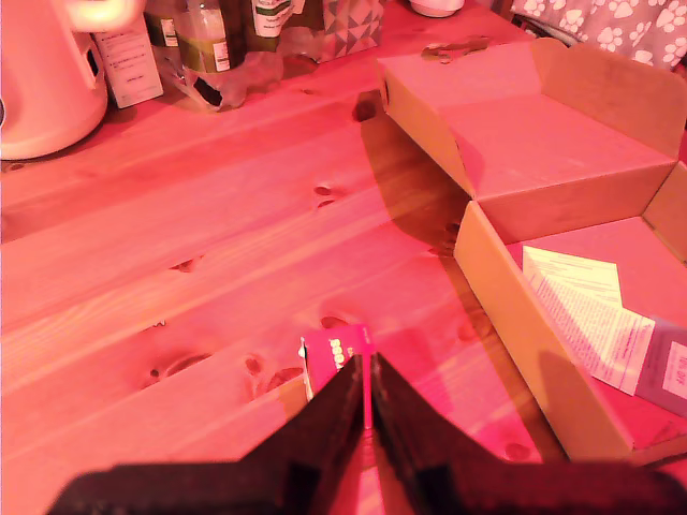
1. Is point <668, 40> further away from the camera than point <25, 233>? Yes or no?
yes
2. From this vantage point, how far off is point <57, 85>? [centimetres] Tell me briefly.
44.1 cm.
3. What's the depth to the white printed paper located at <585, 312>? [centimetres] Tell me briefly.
The depth is 39.0 cm.
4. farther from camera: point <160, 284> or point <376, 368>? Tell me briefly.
My answer is point <160, 284>.
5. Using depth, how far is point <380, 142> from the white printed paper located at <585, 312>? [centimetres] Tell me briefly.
Approximately 26.5 cm.
